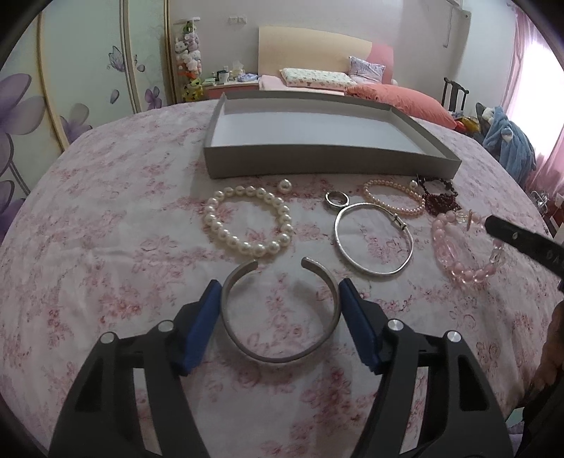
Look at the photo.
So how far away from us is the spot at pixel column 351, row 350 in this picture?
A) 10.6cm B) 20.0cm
A
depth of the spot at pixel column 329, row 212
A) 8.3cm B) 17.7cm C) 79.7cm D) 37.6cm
B
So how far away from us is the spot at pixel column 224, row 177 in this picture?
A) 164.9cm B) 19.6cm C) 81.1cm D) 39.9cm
B
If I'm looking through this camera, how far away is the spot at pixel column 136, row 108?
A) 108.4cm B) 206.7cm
A
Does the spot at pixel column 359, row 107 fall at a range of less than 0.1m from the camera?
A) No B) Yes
A
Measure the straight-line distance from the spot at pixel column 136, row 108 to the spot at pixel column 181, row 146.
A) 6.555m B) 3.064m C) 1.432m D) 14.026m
C
